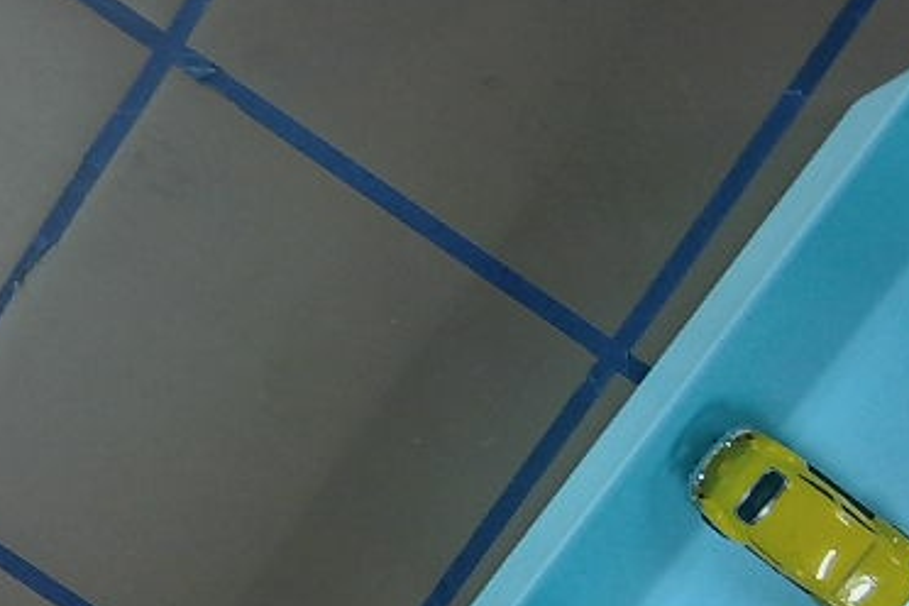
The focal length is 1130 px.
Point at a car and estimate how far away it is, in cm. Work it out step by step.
Pixel: (758, 492)
Endpoints: (706, 452), (907, 604)
Apparent size = √((907 − 706)² + (604 − 452)²) = 252 px
Physical size ≈ 10.9 cm
Distance = focal length × physical size ÷ apparent size = 1130 × 10.9 ÷ 252 = 48.9 cm
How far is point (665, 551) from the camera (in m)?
0.52
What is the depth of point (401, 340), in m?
0.51
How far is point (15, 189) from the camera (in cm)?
50.9
